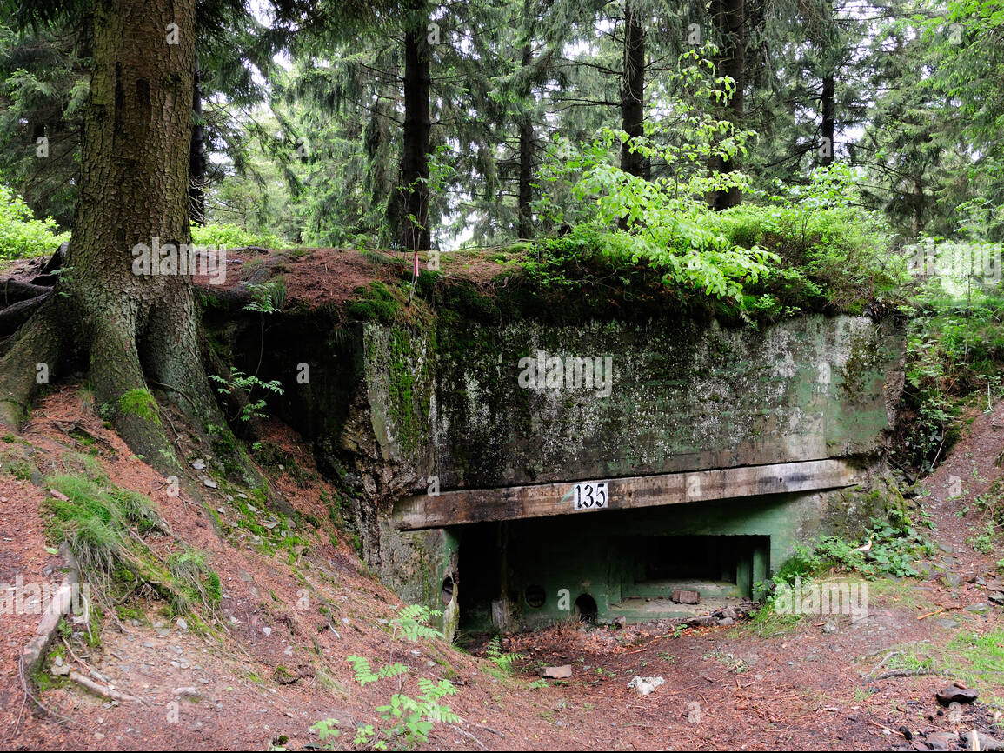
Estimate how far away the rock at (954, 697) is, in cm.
506.6
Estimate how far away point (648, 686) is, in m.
6.42
